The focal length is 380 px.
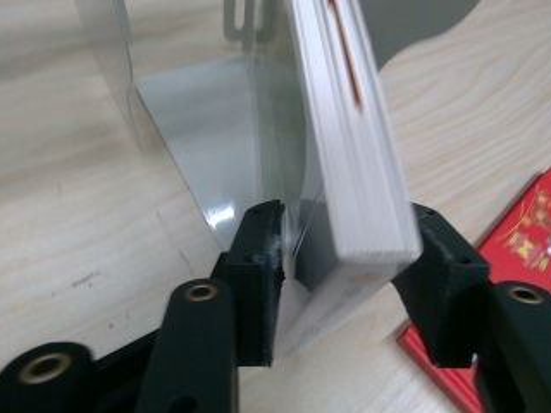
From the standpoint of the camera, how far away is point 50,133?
219 mm

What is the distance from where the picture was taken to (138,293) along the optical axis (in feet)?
0.59

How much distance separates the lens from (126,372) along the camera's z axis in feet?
0.22

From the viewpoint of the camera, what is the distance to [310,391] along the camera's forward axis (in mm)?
168

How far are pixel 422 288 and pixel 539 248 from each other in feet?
0.58

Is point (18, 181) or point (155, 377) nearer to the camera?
point (155, 377)

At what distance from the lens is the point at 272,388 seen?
16.8 centimetres

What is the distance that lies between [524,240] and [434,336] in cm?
17.7

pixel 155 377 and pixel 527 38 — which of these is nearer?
pixel 155 377

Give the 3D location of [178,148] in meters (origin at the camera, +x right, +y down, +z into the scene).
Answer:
(-0.056, -0.034, 0.224)

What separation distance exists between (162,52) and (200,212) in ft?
0.42

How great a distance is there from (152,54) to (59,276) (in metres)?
0.16

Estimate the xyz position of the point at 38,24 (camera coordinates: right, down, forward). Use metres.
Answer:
(-0.156, -0.121, 0.260)

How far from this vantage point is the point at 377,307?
0.627 ft

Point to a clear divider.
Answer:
(200,136)

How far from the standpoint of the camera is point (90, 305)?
177mm

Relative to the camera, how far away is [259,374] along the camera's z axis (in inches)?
6.68
